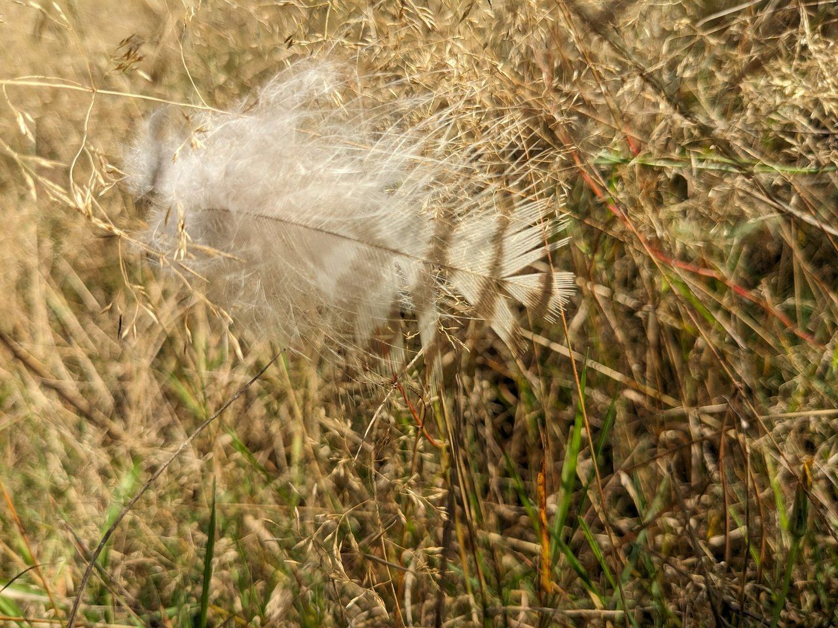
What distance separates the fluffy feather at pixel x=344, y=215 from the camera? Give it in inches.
The camera is 4.8 in from the fluffy feather at pixel x=344, y=215.
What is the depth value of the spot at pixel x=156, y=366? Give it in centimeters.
The depth is 15.9 cm.
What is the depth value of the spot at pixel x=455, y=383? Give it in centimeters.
It's about 14.2 cm away.
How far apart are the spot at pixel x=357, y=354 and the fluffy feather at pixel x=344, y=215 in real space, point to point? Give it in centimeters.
About 2.3 cm apart.
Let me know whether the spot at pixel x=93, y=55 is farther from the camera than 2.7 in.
yes
